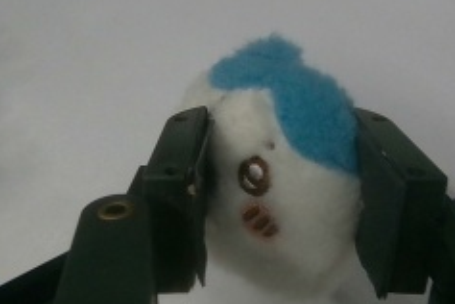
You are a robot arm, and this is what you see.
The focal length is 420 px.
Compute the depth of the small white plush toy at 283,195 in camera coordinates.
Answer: 9.2 centimeters
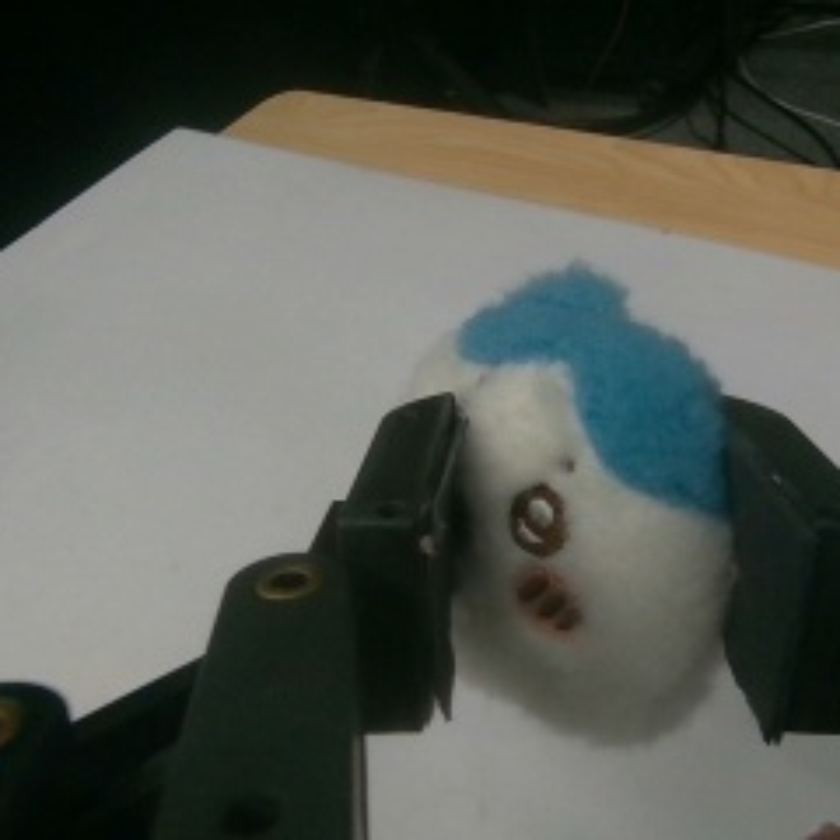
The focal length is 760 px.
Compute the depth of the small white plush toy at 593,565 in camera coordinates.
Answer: 9.1 centimeters
